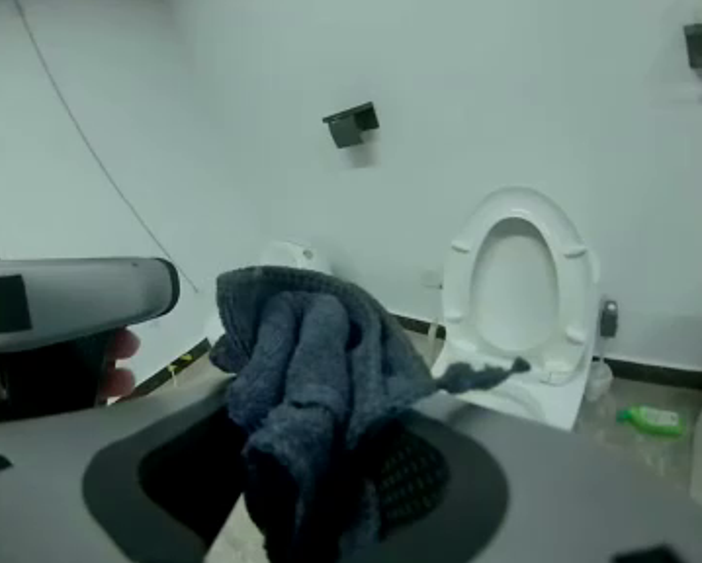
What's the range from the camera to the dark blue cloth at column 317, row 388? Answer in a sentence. From the lens, the dark blue cloth at column 317, row 388 is about 0.086 m away.
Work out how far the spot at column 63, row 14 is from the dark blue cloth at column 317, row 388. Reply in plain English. Straight-line distance, the spot at column 63, row 14 to the dark blue cloth at column 317, row 388: 2.252 m.
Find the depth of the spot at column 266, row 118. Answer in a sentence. Along the camera's viewing axis, the spot at column 266, row 118 is 1.294 m out.
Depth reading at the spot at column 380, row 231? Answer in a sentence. The distance between the lens and the spot at column 380, row 231 is 1.308 m.
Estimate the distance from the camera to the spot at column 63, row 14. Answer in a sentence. The estimated depth of the spot at column 63, row 14 from the camera is 0.739 m.
